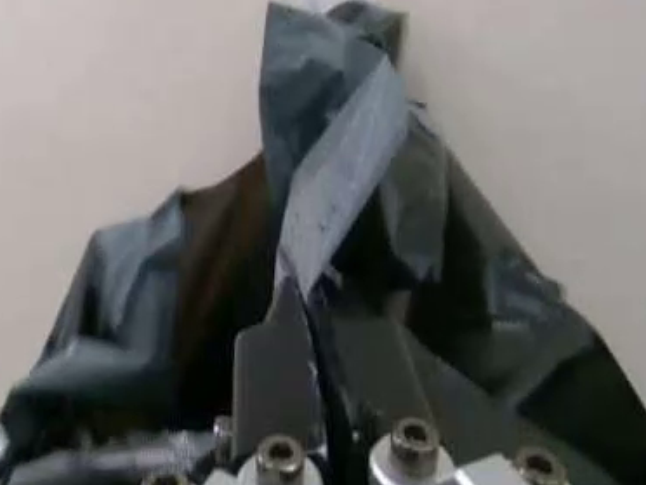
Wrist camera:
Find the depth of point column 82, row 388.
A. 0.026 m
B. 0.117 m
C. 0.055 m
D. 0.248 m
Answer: D. 0.248 m
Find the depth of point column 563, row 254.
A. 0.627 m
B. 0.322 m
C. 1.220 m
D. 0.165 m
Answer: B. 0.322 m
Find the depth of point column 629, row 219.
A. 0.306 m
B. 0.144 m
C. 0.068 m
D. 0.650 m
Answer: A. 0.306 m
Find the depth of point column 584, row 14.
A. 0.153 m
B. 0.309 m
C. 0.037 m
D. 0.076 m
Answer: B. 0.309 m
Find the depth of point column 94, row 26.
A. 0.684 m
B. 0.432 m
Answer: B. 0.432 m
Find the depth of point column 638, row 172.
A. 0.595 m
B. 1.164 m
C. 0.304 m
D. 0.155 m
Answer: C. 0.304 m
